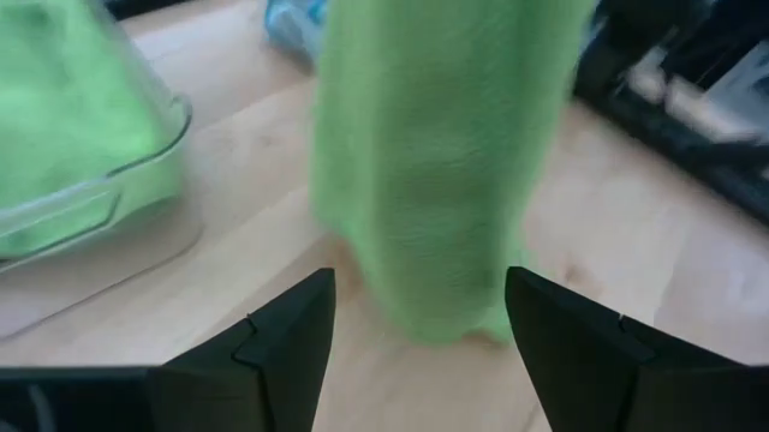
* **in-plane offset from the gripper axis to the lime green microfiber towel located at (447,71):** 0.5 cm to the right; 5.7 cm up
